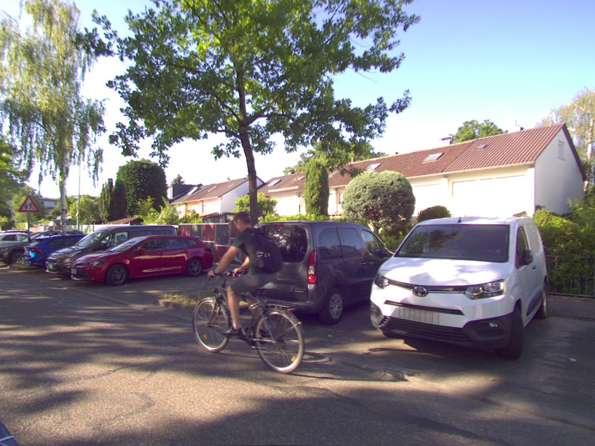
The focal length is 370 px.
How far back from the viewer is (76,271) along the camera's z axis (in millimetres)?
10227

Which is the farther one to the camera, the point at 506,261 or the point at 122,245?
the point at 122,245

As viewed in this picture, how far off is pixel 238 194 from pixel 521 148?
2915 centimetres

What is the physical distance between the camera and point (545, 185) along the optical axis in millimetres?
22753

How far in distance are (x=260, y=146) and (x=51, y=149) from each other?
11651mm

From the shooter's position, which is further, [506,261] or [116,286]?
[116,286]

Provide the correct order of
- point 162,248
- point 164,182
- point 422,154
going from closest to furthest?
point 162,248 < point 422,154 < point 164,182

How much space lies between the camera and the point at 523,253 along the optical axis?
17.0ft

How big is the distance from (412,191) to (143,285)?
14.2 meters

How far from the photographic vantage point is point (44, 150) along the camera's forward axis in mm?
17395

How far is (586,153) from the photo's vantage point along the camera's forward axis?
93.6 feet

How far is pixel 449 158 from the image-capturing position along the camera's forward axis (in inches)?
1083

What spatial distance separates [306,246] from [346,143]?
171 inches

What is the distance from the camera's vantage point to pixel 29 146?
45.6ft

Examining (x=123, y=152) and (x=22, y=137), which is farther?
(x=22, y=137)

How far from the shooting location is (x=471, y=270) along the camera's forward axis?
470 cm

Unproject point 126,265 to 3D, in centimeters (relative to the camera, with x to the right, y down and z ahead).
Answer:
(-511, 122, 1070)

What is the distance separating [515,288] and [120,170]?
3580 cm

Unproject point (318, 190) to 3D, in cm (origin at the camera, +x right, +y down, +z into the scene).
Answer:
(128, -198, 2332)

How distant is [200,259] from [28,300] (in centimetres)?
528

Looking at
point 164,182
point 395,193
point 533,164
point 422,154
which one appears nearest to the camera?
point 395,193

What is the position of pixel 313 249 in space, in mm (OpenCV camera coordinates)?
(165, 270, 3961)

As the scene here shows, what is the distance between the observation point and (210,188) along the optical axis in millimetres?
53043
